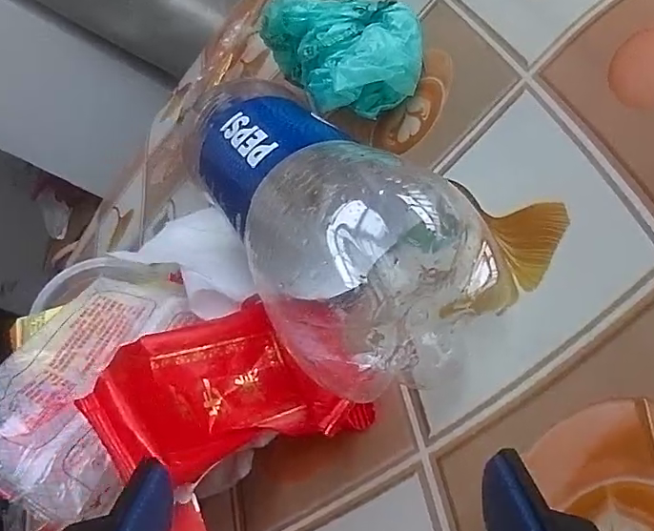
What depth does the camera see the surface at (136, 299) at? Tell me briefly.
Close to 26.8 cm.
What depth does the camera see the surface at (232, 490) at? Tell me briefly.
Close to 24.2 cm.
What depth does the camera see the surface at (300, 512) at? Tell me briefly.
Close to 20.7 cm.
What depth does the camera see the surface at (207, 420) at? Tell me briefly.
Close to 18.3 cm.
